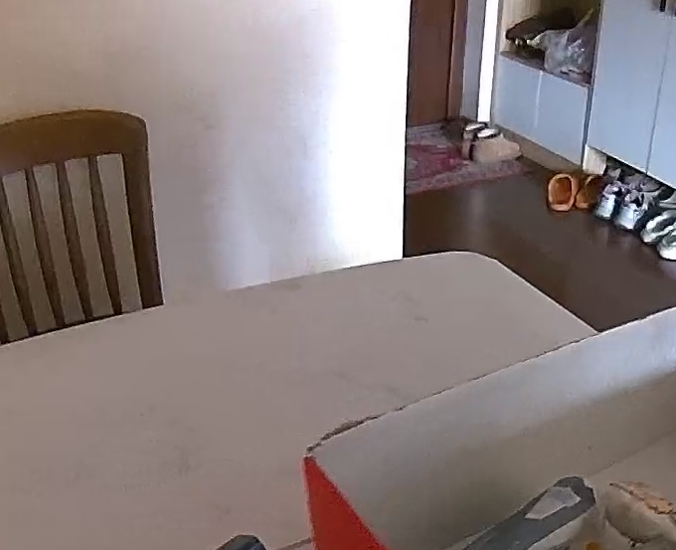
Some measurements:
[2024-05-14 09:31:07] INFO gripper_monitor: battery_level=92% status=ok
Range to the slatted wooden chair at pixel (x=21, y=230) in mm? A rough figure will do. Don't use digits. One thousand one hundred sixty-three millimetres
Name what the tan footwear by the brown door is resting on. A red patterned rug.
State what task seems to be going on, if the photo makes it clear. Unclear; possibly handling items in an open box.
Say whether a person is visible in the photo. No, nobody is visible.
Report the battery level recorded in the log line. The battery level recorded is 92%.
